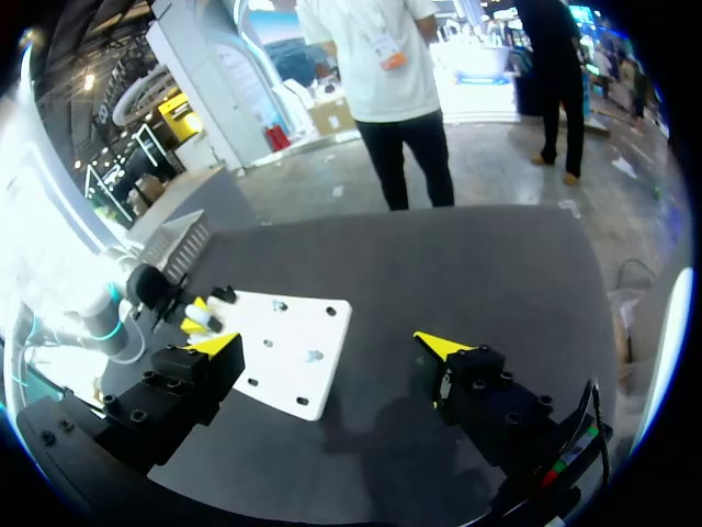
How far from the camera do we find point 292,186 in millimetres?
2385

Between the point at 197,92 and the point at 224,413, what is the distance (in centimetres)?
375.0

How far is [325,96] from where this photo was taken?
112.42 inches

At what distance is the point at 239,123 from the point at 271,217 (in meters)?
2.017

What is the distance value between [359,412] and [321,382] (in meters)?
0.056

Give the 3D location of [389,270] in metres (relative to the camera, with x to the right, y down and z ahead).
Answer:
(0.072, 0.020, 0.316)

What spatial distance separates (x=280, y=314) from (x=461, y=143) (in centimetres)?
234.7

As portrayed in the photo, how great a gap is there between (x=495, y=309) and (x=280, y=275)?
33.2 cm

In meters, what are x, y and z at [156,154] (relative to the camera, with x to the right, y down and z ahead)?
(-4.208, -2.372, 3.776)

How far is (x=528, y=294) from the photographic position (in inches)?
8.07

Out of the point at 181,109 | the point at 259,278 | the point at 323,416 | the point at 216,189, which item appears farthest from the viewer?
the point at 181,109

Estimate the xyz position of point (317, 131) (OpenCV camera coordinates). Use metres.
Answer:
(-0.285, -1.782, 2.967)

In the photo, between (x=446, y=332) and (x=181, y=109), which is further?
(x=181, y=109)

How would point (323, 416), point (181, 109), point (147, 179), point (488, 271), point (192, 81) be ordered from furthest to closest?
point (147, 179), point (181, 109), point (192, 81), point (488, 271), point (323, 416)

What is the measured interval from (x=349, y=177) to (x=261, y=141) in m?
2.006

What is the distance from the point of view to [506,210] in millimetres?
291

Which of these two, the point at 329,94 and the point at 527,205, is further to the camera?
the point at 329,94

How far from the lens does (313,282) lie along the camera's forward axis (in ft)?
1.165

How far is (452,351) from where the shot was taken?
8.1cm

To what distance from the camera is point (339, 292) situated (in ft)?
1.066

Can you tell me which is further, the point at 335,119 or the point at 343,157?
the point at 335,119

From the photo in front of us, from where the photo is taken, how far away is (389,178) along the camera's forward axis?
3.372 feet

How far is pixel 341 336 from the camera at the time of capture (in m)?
0.272
